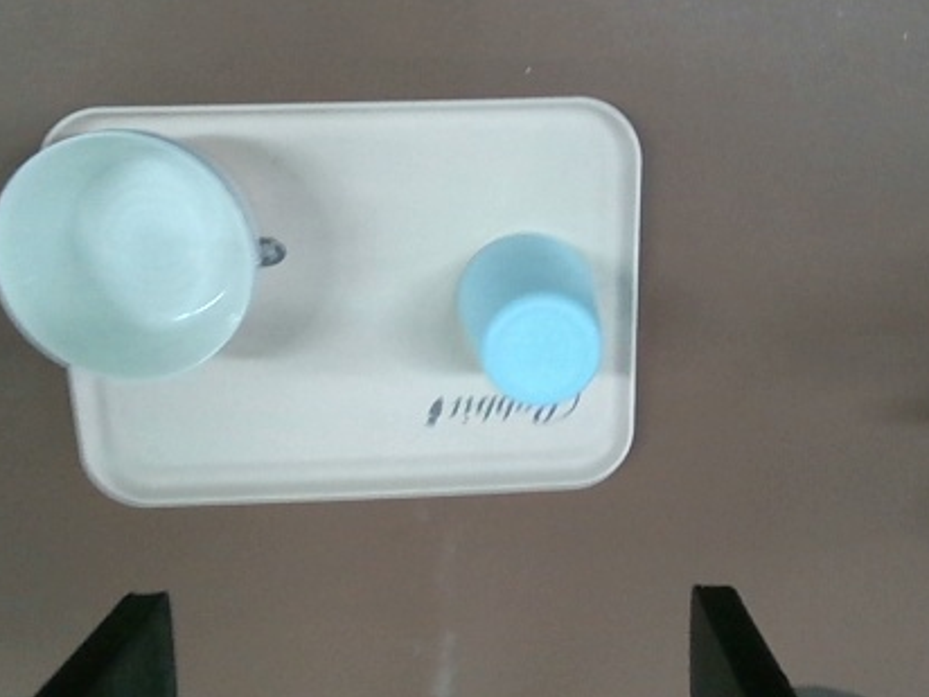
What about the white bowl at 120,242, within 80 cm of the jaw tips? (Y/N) Y
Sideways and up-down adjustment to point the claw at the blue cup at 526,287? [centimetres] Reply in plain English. 2.6 cm to the right and 3.5 cm up, then it's aligned.
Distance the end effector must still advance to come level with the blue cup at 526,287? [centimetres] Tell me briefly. Approx. 24.2 cm.
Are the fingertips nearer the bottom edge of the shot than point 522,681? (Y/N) N.
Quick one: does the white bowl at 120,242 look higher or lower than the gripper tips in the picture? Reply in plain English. The white bowl at 120,242 is higher in the picture.
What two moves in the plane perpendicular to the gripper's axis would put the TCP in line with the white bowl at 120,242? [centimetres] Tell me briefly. Go 17.5 cm to the left and 5.4 cm up.
